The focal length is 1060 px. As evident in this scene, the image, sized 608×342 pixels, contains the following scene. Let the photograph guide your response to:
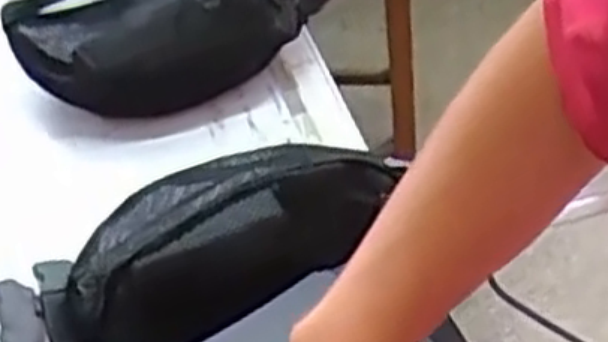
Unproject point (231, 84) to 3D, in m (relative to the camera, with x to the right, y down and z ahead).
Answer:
(-0.069, -0.082, 1.004)

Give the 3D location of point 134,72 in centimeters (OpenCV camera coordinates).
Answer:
(-15.5, -8.9, 96.4)

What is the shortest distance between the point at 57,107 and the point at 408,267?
53.5 centimetres

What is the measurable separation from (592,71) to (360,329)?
0.509 feet

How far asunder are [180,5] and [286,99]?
0.427 feet

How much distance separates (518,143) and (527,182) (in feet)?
0.063

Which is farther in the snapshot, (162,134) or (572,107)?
(162,134)

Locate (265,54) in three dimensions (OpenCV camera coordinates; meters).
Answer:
(-0.037, -0.113, 1.025)

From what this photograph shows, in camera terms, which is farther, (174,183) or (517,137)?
(174,183)

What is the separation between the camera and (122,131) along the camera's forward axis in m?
0.958

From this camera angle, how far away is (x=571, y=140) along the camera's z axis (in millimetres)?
508

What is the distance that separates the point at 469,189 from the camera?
0.505 meters

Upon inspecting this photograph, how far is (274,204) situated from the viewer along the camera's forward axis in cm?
79.5

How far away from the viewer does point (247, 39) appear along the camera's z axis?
1.013 meters

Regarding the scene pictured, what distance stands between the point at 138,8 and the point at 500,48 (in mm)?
556

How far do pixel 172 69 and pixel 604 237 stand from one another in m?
0.410

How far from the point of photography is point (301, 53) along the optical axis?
1022 millimetres

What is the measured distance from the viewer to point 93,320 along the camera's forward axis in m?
0.766

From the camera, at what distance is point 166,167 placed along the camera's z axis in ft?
3.203

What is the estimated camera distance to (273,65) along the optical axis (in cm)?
100.7

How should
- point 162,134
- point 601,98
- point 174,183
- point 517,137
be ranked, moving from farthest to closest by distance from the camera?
point 162,134 > point 174,183 > point 517,137 > point 601,98

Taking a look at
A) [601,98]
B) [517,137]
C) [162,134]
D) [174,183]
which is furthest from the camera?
[162,134]
